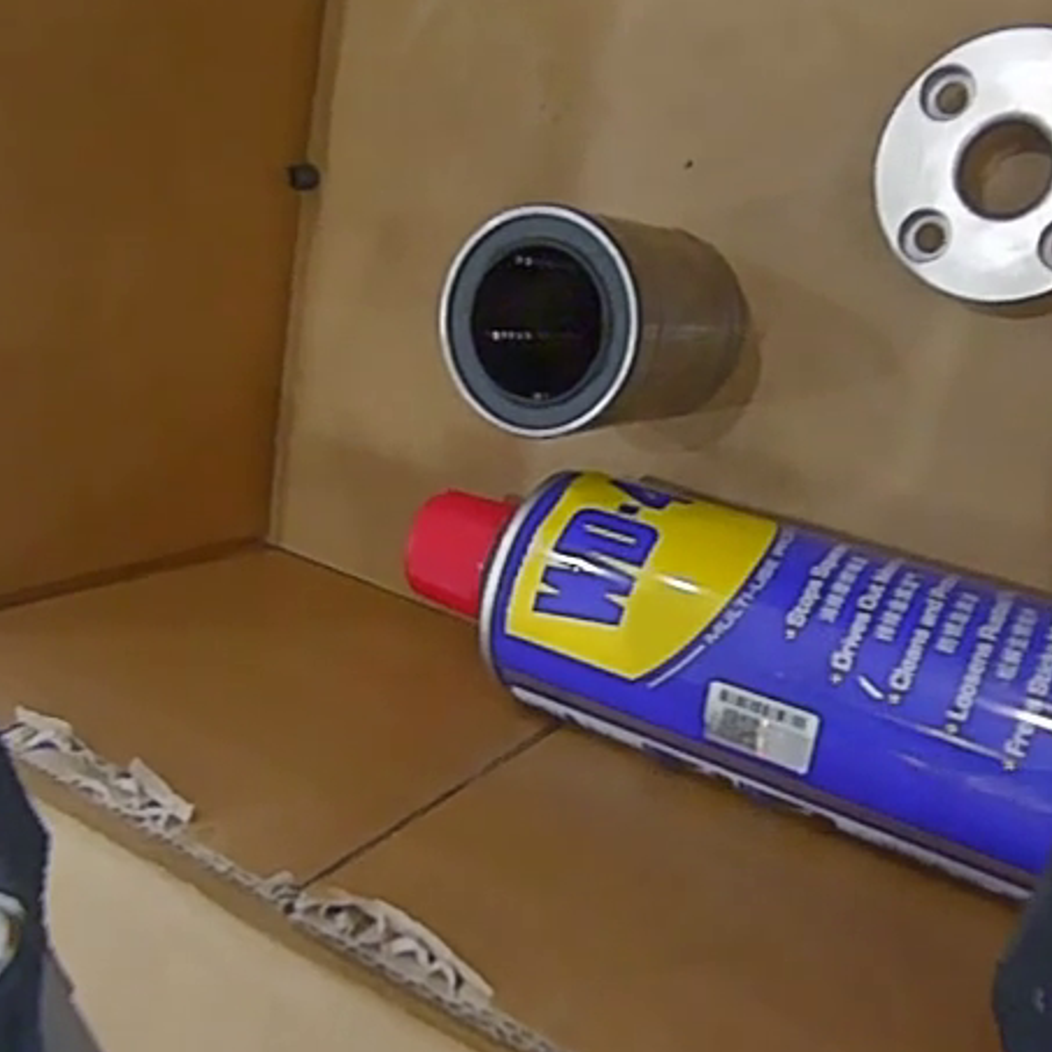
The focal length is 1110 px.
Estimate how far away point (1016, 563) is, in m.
0.278
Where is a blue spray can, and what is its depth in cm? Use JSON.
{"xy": [888, 697], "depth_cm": 23.7}
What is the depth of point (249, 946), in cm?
20.9
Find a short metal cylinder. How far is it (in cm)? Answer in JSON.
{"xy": [567, 321], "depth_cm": 27.6}
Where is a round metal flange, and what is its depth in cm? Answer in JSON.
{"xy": [1013, 168], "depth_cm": 25.4}
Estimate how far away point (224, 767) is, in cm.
25.0
